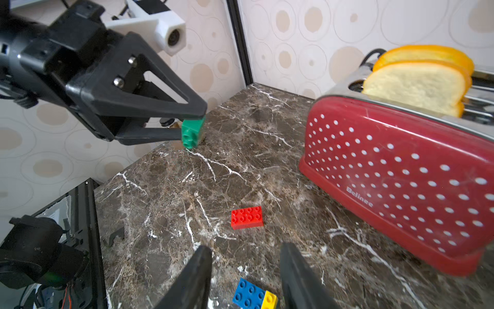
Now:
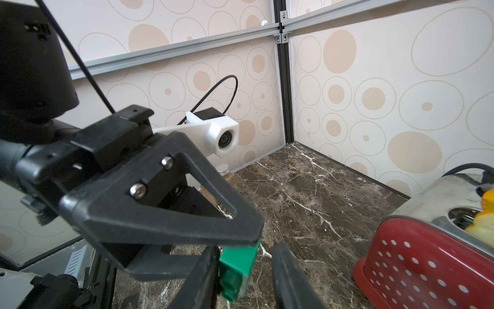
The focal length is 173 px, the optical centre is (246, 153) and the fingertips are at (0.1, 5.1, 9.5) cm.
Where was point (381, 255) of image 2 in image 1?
[310, 136]
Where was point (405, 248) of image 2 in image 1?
[321, 120]
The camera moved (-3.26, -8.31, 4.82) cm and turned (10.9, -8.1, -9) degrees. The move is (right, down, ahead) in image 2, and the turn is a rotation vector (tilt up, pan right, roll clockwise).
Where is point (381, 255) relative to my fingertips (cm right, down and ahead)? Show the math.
Match in image 1: (310, 136)
Lens distortion: small, but non-square pixels can throw off triangulation
Estimated depth ≈ 24.4 cm
Right of the camera ≈ 19.1 cm
Down from the camera ≈ 13.4 cm
Offset = (right, down, depth) − fingertips = (19.1, 13.4, 24.4) − (0.1, 5.1, 9.5) = (19.0, 8.3, 14.9) cm
If I closed now, would that point be between the fingertips? no
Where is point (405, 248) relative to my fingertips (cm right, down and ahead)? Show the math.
Match in image 1: (321, 120)
Lens distortion: small, but non-square pixels can throw off triangulation
Estimated depth ≈ 20.9 cm
Right of the camera ≈ 19.2 cm
Down from the camera ≈ 10.7 cm
Offset = (right, down, depth) − fingertips = (19.2, 10.7, 20.9) − (0.1, 5.1, 9.5) = (19.1, 5.6, 11.4) cm
If I closed now, would that point be between the fingertips? no
